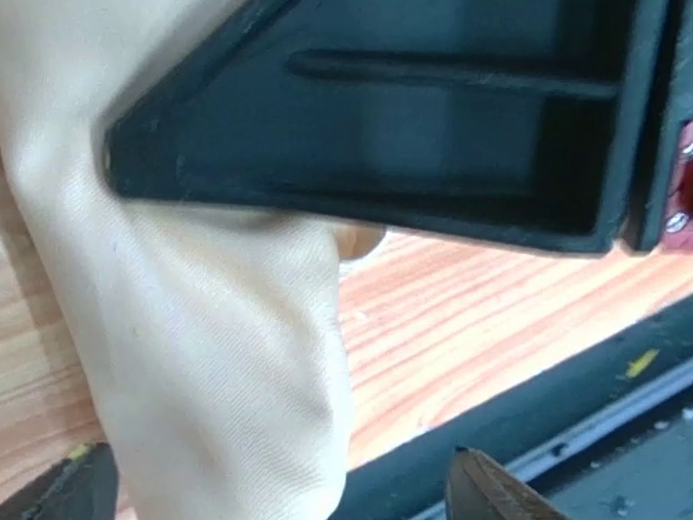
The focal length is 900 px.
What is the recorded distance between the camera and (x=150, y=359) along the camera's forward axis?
0.517ft

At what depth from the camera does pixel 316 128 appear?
0.14m

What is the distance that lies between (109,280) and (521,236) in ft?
0.23

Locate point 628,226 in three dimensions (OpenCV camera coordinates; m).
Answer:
(0.041, -0.004, 0.135)

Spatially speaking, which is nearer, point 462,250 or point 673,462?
point 462,250

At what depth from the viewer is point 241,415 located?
6.37 inches

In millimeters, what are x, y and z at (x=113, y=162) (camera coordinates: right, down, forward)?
(-38, -16, 146)

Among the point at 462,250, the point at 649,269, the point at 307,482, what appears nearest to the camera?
the point at 307,482

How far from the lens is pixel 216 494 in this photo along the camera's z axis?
6.50 inches

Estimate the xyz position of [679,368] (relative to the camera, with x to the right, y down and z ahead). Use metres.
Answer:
(0.110, 0.037, 0.302)

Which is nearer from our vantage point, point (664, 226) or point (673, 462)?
point (664, 226)

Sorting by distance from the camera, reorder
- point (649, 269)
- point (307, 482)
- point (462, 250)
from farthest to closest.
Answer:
point (649, 269), point (462, 250), point (307, 482)

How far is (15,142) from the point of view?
146mm

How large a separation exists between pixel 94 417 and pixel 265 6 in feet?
0.29

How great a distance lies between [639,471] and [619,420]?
1.8 centimetres

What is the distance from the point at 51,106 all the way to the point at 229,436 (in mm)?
65

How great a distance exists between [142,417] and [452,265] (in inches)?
3.62

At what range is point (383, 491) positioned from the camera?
0.784ft

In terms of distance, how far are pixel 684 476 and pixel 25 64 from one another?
24.7 centimetres

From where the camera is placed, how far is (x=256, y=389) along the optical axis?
162mm

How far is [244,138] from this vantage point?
0.471 feet

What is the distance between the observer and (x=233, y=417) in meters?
0.16

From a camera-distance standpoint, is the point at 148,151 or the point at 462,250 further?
the point at 462,250
